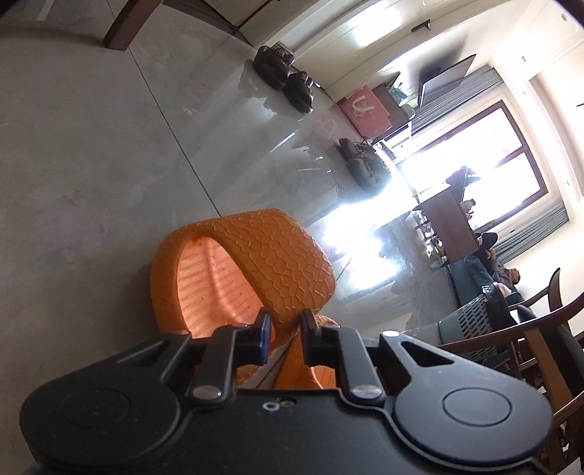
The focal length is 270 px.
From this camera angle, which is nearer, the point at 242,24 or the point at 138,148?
the point at 138,148

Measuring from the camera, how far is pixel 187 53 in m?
0.370

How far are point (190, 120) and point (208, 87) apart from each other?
0.124m

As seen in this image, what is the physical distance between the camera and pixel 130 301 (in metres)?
0.147

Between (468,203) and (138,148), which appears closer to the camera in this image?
(138,148)

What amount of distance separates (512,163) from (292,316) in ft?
13.966

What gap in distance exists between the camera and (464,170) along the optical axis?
8.577 ft

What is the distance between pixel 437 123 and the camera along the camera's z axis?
3.022 m

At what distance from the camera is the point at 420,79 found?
2.012 metres

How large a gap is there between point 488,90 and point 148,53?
4.175 m

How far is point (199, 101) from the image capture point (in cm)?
32.3

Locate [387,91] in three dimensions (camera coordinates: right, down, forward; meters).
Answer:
(0.771, -1.234, 1.776)

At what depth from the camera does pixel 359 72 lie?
1550mm

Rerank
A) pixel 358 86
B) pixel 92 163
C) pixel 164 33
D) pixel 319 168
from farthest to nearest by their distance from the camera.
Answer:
pixel 358 86 → pixel 319 168 → pixel 164 33 → pixel 92 163

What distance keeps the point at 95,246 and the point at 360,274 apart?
0.417 meters

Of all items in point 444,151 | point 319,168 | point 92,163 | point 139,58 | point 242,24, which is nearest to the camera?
point 92,163

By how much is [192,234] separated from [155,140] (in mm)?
150

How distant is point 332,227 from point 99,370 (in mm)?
436

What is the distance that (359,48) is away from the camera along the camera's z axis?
4.237ft

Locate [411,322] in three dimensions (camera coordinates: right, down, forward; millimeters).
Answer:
(306, 184, 613)

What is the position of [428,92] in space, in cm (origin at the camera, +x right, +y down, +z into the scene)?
(153.4, -171.2, 233.1)

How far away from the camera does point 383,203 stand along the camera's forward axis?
40.67 inches

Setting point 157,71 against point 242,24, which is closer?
point 157,71
